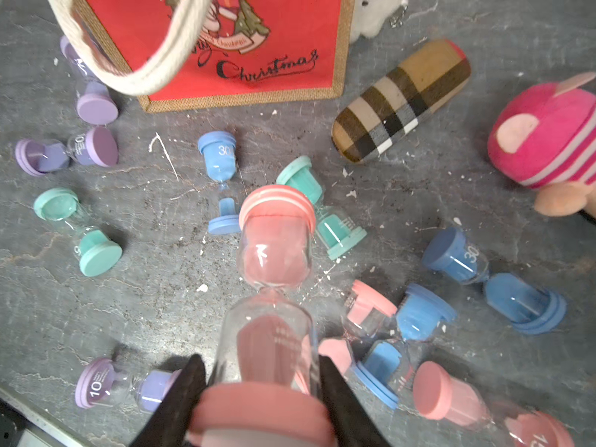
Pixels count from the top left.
i need the depth for point x=188, y=39
Answer in inches. Just the number.
4.6
Looking at this photo, what's the depth of point x=306, y=77? Answer in inches. Just the number.
11.1
How far from the camera would you say point x=250, y=142 is? Answer in inches. Just the number.
11.9
Identify whichever of point x=240, y=407 and point x=348, y=285 lies farther from the camera.
point x=348, y=285
Distance of point x=184, y=94 from camera < 20 inches?
Yes
Camera-to-point x=224, y=403 range? Answer in inches. Just the number.
2.6
